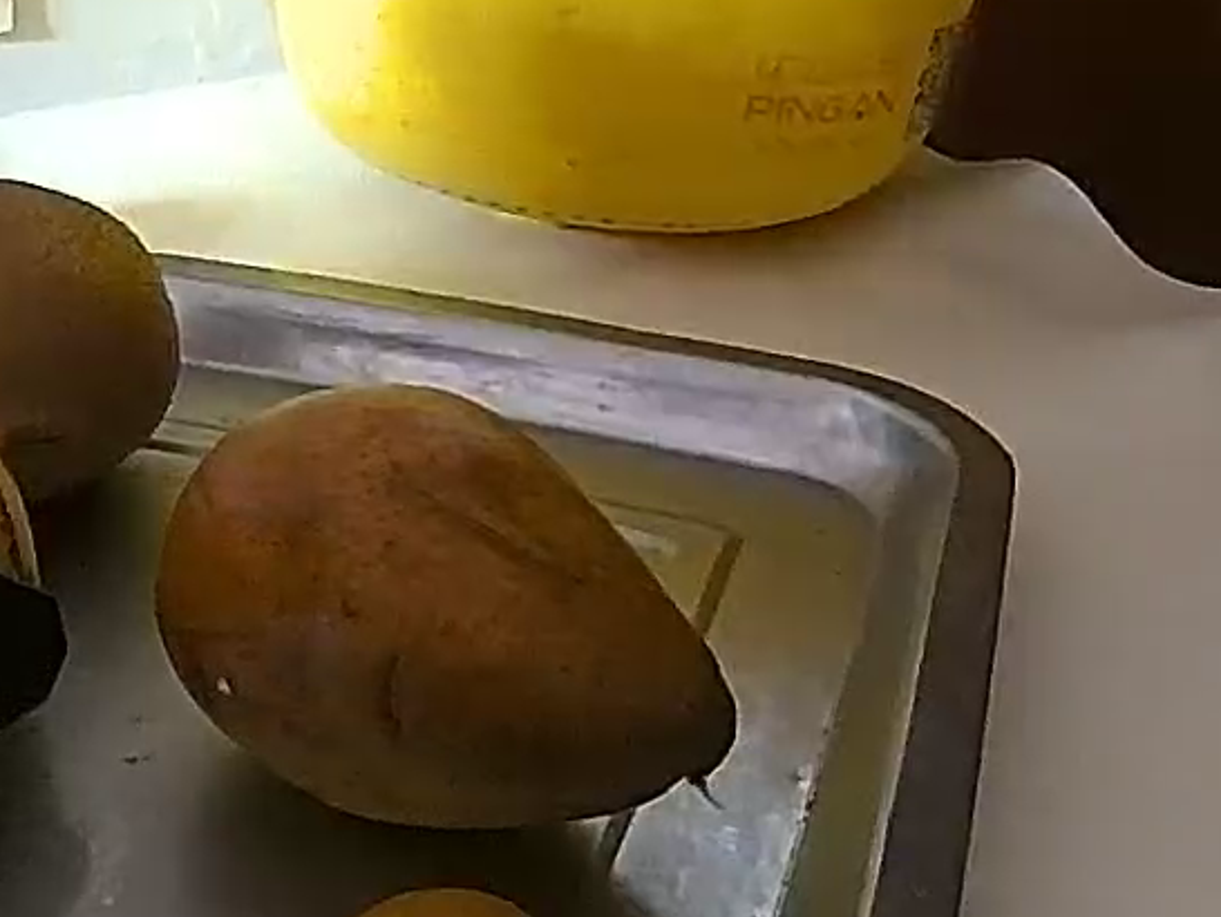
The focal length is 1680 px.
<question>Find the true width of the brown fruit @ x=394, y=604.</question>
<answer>61 mm</answer>
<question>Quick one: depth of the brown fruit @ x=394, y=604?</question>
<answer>183 mm</answer>
